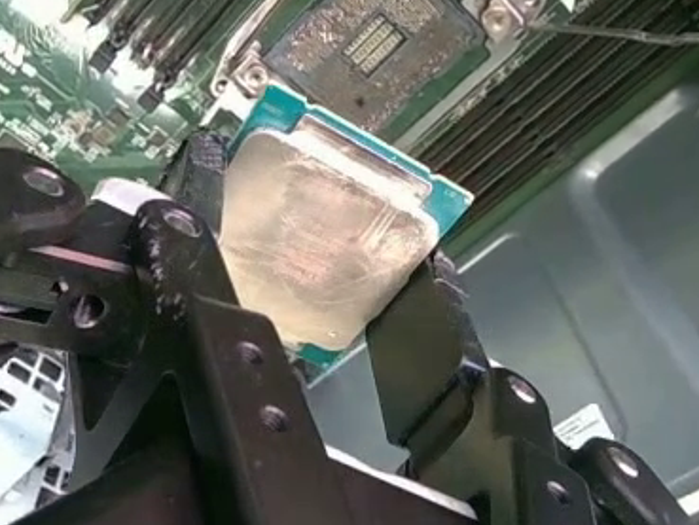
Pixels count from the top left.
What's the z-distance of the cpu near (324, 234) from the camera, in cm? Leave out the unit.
14.3
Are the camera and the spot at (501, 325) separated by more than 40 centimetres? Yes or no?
No.
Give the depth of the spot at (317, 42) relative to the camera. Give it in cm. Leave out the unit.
26.0
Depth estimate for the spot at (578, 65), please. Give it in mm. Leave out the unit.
275
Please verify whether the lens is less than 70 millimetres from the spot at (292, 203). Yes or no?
No.
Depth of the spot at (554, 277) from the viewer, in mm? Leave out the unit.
273
